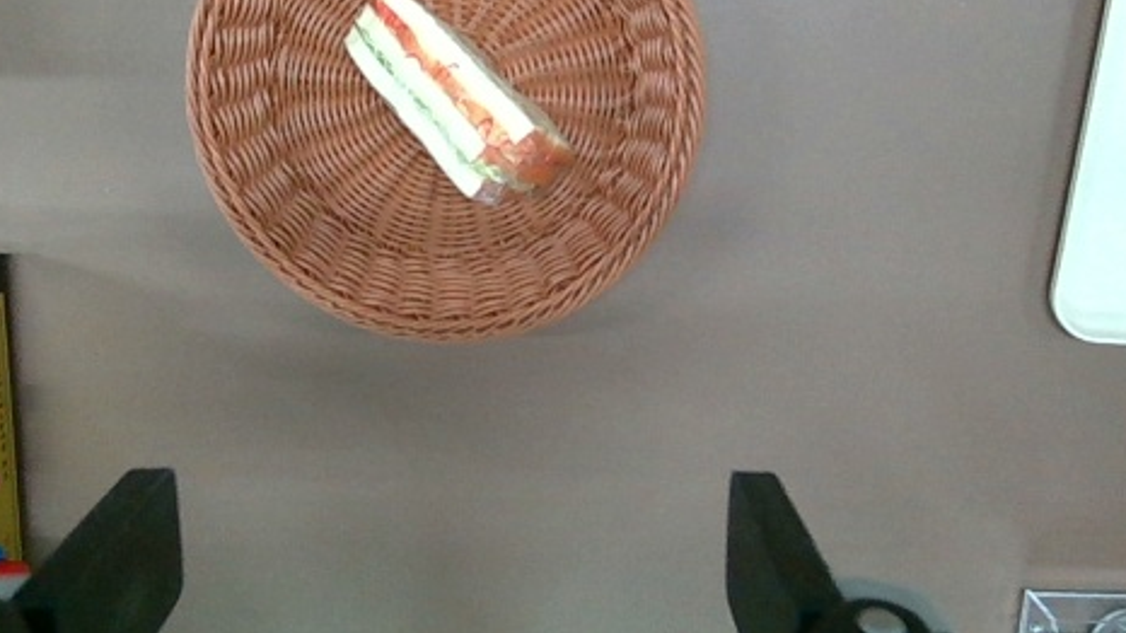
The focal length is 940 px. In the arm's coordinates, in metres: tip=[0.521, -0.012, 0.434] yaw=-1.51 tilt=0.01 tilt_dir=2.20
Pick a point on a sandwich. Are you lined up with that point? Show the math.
Sandwich: pixel (484, 131)
Where the gripper would land: (507, 186)
Error right in the picture ≈ -0.011 m
Error up in the picture ≈ 0.027 m
Picture right, in the arm's axes = (cos(yaw), sin(yaw)) = (cos(-1.51), sin(-1.51)) = (0.061, -0.998)
Picture up, in the arm's axes = (-sin(yaw), cos(yaw)) = (0.998, 0.061)
Move = error right · picture right + error up · picture up = -0.011 · (0.061, -0.998) + 0.027 · (0.998, 0.061) = (0.026, 0.013) m
Target = tip + move = (0.521, -0.012) + (0.026, 0.013) = (0.547, 0.001) m
Distance to move = √(0.026² + 0.013²) = 0.029 m
Lined up (within 0.02 m)? 0.029 ≥ 0.02, so no
